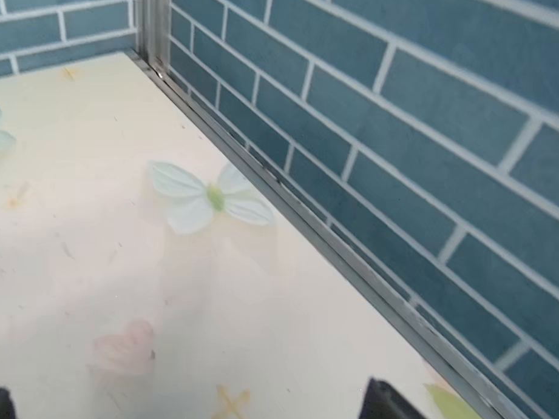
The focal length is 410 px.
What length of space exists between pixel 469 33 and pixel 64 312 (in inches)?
11.12

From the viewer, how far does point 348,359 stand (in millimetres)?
273

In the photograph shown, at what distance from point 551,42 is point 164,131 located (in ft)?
0.93

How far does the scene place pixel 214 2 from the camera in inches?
16.13

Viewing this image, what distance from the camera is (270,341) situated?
10.52 inches

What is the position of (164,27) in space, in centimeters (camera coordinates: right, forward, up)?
(-14.6, 49.0, 21.7)

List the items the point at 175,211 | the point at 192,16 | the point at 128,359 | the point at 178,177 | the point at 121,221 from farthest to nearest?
1. the point at 192,16
2. the point at 178,177
3. the point at 175,211
4. the point at 121,221
5. the point at 128,359

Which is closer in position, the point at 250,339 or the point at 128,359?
the point at 128,359

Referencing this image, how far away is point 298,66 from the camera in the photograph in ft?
1.17

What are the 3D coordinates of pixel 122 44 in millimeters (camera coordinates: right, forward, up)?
(-205, 496, 203)

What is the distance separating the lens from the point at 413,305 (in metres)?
0.37

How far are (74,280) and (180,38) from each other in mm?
334

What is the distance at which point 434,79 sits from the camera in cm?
27.7

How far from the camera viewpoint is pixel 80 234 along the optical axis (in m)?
0.28

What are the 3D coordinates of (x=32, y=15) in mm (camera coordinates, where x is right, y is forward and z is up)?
(-276, 397, 204)

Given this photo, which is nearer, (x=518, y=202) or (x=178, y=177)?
(x=518, y=202)

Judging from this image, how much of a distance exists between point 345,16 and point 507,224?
0.16 m

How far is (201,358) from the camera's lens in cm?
24.7

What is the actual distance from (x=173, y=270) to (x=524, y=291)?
0.706 feet

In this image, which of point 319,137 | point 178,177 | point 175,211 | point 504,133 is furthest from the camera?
point 319,137

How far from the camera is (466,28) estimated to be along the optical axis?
0.829 ft

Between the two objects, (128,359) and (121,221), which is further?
(121,221)

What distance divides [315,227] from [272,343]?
0.15 meters
